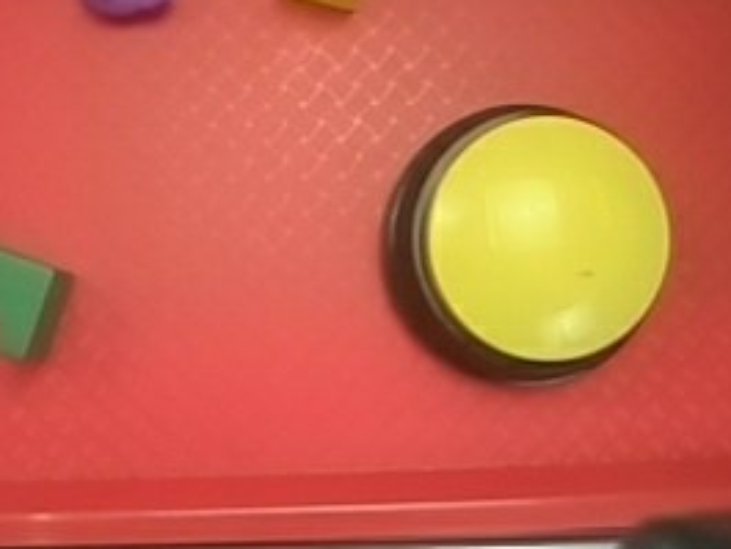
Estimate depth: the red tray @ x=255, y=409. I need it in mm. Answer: 283
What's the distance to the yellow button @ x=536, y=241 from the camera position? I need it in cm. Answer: 27
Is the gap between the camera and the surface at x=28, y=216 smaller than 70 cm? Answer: Yes
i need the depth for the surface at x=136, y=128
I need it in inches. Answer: 11
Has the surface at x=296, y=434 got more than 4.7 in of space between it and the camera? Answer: Yes
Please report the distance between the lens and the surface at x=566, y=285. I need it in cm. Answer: 27
